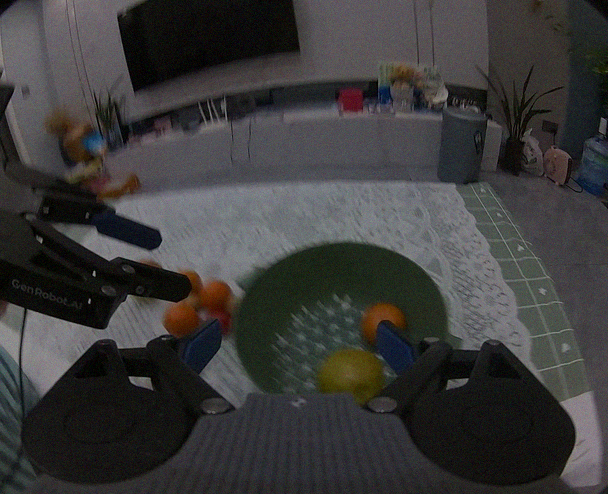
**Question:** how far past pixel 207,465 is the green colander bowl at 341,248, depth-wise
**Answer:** 280mm.

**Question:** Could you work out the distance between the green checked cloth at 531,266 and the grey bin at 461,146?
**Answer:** 1120mm.

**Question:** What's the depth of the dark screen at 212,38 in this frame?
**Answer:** 1313mm.

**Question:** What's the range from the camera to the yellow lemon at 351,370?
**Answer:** 216mm.

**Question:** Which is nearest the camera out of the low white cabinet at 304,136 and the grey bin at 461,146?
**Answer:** The grey bin.

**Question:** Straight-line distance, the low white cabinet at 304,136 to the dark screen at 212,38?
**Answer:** 890mm.

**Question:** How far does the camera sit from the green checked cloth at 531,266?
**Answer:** 342mm.

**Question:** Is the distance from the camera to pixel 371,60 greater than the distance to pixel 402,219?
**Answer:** Yes.

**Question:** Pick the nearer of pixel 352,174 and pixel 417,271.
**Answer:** Pixel 417,271.

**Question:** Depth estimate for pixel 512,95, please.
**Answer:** 1227mm.

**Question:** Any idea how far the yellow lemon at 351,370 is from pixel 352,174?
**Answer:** 1485mm.

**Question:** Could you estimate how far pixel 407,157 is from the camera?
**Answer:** 1515mm.

